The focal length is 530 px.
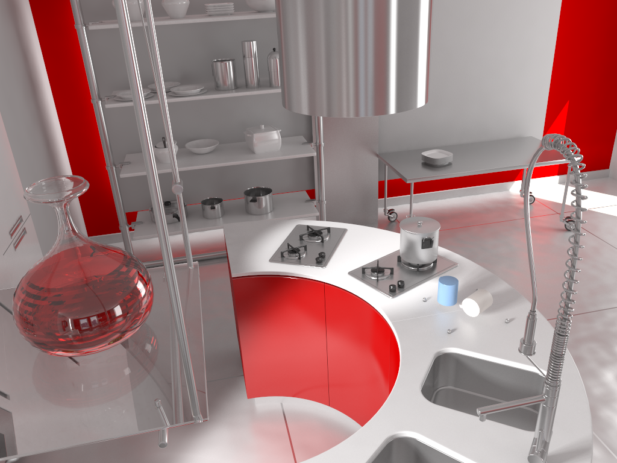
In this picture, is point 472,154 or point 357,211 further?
point 357,211

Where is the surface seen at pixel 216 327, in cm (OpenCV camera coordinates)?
(-64, 67, 370)

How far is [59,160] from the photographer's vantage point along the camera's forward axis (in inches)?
171

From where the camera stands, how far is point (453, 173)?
4.29 metres

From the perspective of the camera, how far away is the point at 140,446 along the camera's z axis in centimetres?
277

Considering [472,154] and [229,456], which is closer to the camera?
[229,456]

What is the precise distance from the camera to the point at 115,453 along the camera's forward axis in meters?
2.74

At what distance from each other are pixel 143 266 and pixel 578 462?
1.35 metres

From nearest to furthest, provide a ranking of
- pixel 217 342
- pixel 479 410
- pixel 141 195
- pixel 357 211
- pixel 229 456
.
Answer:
1. pixel 479 410
2. pixel 229 456
3. pixel 217 342
4. pixel 141 195
5. pixel 357 211

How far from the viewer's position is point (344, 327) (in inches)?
99.8

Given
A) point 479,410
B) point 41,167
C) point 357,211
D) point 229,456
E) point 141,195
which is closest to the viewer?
point 479,410

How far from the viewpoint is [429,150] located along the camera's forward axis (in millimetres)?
4627

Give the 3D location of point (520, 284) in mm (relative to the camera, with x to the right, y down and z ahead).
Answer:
(1590, 399, 4001)

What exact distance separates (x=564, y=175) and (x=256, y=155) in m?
3.57

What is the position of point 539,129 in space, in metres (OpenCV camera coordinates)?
(2.23, -0.98, 5.16)

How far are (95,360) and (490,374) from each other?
60.8 inches

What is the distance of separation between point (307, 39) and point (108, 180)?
10.8 ft

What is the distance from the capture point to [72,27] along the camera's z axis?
4.22 metres

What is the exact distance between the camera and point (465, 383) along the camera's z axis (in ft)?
6.65

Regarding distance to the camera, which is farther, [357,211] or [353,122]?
[357,211]

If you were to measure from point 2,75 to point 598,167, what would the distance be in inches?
224

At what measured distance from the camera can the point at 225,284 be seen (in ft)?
13.8

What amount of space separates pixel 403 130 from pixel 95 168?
2768 mm
